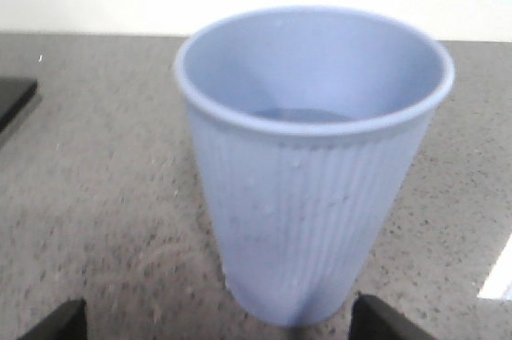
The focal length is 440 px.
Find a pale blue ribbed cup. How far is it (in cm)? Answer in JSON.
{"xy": [312, 100], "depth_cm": 18.1}
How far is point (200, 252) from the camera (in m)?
0.22
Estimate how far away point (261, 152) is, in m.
0.12
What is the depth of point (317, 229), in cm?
13.7
